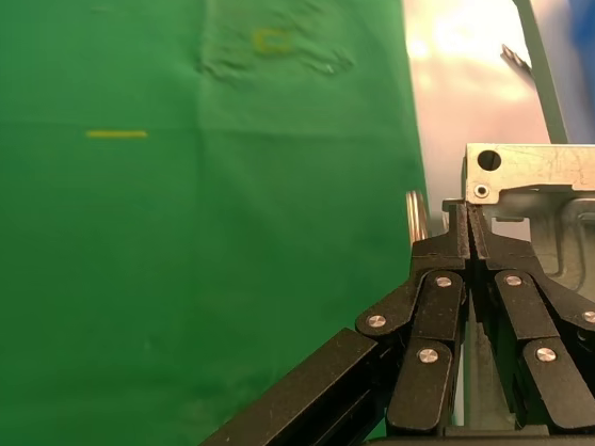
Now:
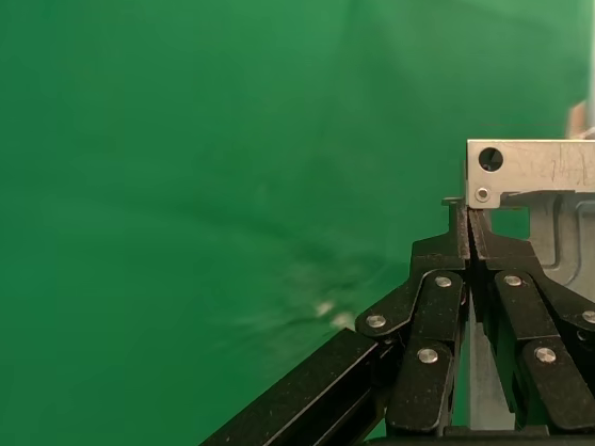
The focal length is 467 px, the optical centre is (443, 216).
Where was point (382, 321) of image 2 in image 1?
on the gripper
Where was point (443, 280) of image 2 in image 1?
on the gripper
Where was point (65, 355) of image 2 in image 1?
out of view
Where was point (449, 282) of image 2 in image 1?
on the gripper
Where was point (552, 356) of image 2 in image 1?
on the gripper
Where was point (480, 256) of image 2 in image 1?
on the gripper
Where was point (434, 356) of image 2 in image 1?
on the gripper
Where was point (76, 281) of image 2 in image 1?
out of view
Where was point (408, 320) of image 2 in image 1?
on the gripper
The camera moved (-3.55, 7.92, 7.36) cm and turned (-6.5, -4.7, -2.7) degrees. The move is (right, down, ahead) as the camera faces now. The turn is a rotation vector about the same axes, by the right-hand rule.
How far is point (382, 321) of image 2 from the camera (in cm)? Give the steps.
Same point in image 1: it moves with the camera, so can't triangulate
Depth ~ 10.2 cm
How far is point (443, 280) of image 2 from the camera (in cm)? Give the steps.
Same point in image 1: it moves with the camera, so can't triangulate
Depth ~ 12.0 cm
